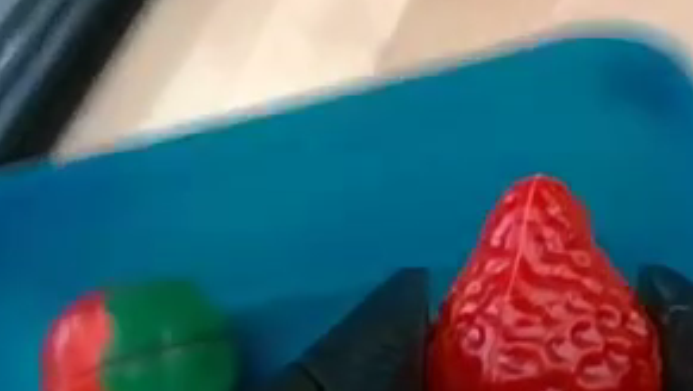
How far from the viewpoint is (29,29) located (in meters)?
0.28

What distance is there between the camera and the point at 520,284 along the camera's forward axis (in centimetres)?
8.4

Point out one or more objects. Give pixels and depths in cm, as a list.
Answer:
- red strawberry (541, 339): 7.9 cm

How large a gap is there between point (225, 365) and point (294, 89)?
98 millimetres

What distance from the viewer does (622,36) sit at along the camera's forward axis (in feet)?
0.44

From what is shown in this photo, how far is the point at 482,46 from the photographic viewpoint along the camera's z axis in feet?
0.75

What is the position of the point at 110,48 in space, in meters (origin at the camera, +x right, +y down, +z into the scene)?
(-0.080, -0.051, 0.282)

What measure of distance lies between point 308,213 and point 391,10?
9.8 centimetres

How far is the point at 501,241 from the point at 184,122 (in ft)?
0.59

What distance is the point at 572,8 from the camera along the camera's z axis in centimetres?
22.4

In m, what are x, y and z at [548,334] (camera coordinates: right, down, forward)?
(0.021, 0.015, 0.080)

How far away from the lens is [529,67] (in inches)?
5.67

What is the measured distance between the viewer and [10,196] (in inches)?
7.02

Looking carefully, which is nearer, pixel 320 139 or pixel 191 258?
pixel 320 139

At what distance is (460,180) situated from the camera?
167 millimetres

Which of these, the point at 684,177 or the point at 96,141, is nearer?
the point at 684,177

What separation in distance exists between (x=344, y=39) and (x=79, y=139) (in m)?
0.09

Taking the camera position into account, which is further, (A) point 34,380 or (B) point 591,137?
(A) point 34,380
